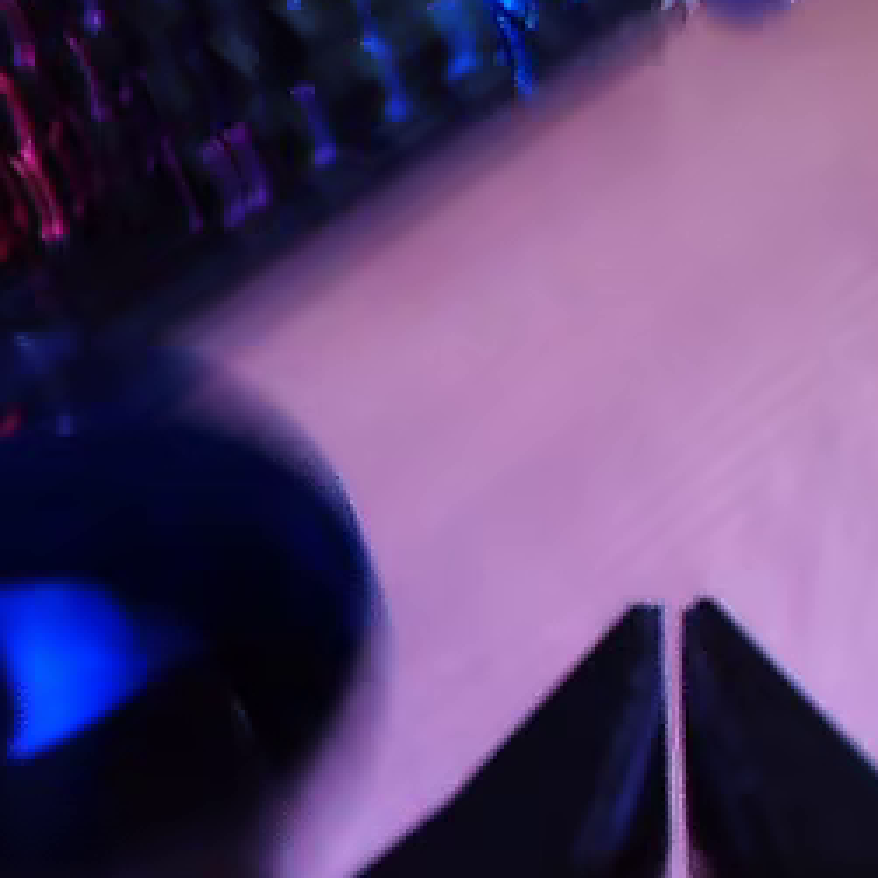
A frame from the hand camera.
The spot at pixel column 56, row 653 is 1.2 inches above the work surface.
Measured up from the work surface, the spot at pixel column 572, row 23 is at 1.1 inches.
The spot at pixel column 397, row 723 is 0.0 inches above the work surface.
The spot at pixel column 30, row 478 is 3.1 inches above the work surface.
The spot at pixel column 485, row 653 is 0.0 inches above the work surface.
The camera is 12.3 inches above the work surface.
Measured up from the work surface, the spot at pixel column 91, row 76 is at 1.6 inches.
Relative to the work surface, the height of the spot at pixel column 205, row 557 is 2.3 inches.
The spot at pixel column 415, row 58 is 1.4 inches above the work surface.
